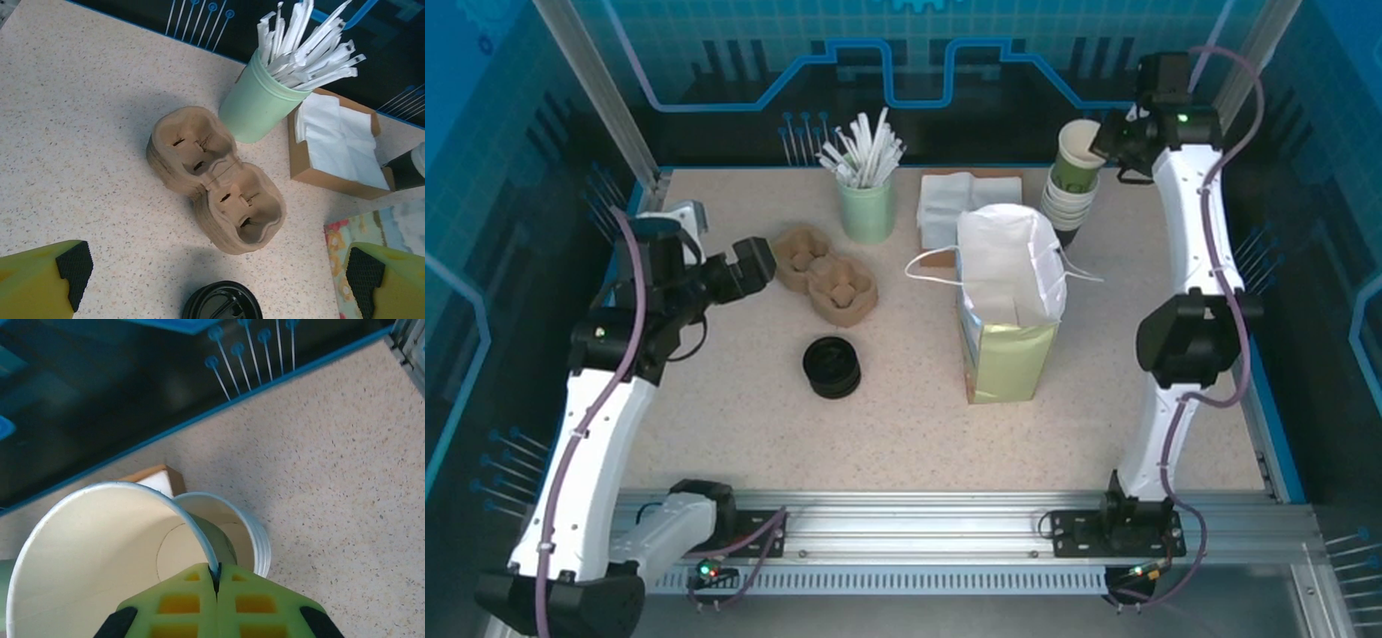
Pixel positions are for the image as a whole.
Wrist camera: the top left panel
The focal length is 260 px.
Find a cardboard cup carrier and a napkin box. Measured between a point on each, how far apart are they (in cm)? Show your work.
Cardboard cup carrier: pixel (216, 179), depth ≈ 33.9 cm
Napkin box: pixel (339, 143), depth ≈ 52.4 cm
Gap across the image ≈ 26.0 cm
Depth gap = 52.4 - 33.9 = 18.5 cm
Straight-line distance = √(gap across the image² + depth gap²) = √(26.0² + 18.5²) = 31.9 cm
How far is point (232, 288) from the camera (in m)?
0.310
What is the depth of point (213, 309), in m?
0.309
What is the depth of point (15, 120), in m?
0.370
